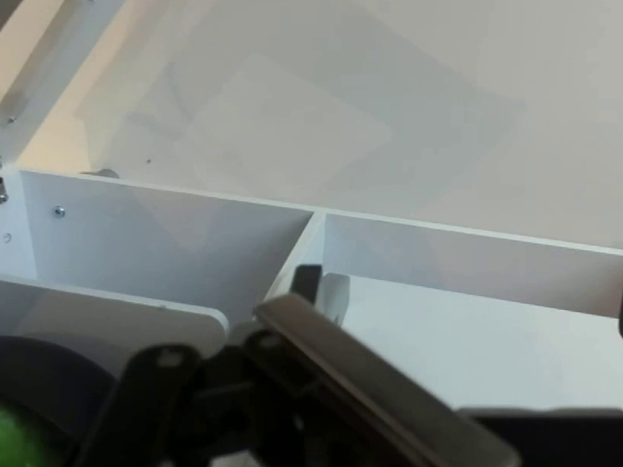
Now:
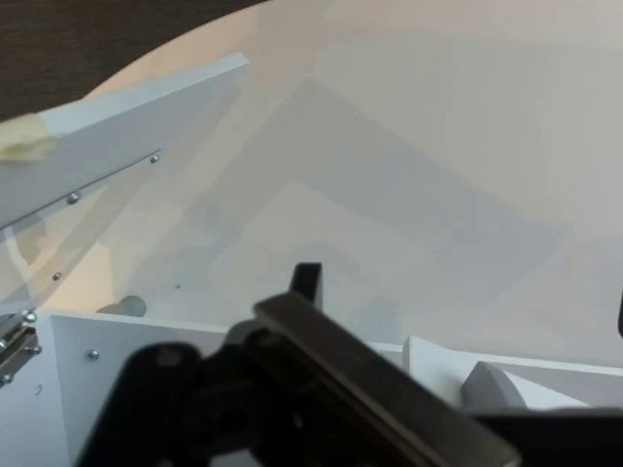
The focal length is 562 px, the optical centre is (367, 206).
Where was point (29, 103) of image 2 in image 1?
hidden
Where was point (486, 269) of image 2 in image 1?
[444, 149]
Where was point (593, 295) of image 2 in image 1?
[552, 180]
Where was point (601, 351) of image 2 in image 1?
[560, 240]
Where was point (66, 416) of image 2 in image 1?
[38, 271]
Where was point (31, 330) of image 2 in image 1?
out of view
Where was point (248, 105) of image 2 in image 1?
out of view
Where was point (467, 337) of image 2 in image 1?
[425, 220]
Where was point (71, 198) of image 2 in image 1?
out of view
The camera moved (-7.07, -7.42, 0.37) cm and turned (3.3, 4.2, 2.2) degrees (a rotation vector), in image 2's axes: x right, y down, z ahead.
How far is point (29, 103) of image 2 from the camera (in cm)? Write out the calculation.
Same point in image 1: hidden, so can't triangulate
Estimated depth ≈ 124.2 cm
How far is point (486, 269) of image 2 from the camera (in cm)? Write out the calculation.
Same point in image 1: (444, 149)
Lens distortion: small
With the camera's turn undone = (444, 149) rotated by (-3.3, -4.2, -2.2) degrees = (401, 180)
Disparity in y = 180 - 269 = -89 px
Pixels from centre = 180 - 206 = -26 px
Depth = (focal length · move down - pixels from centre · move ahead) / disparity = (562 · (-7.42) - (-26) · 0.37) / (-89) = (-4170.04 - (-9.62)) / (-89) = -4160.42 / (-89) = 46.7 cm
